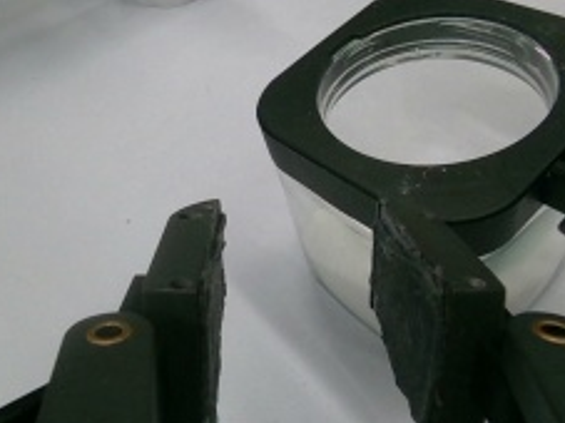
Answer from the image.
- At what distance from the camera does the point seen at (x=439, y=78) appear? Round it. Don't use digits.
- seventeen centimetres
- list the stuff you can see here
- two black gripper jaws with brass-coloured rings, a clear container with a black top, a white surface, and a bit of something pale at the top edge.
- How much distance lies between pixel (x=85, y=220) and the point seen at (x=439, y=78), point to point? Round it. Don't use digits.
- seventeen centimetres
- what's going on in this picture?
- a robot gripper's two dark jaws are open in front of a clear container with a black, rounded-corner top that has a big round opening, all on a white surface.
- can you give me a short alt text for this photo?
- open black gripper jaws near a clear container with a black rim on a white surface.
